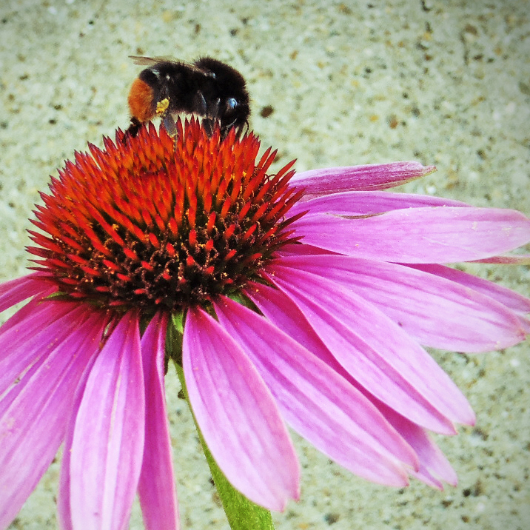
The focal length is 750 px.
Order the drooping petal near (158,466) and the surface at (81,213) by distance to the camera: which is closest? drooping petal near (158,466)
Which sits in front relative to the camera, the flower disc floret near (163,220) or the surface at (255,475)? surface at (255,475)
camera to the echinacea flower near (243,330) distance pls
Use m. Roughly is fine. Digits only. 0.09
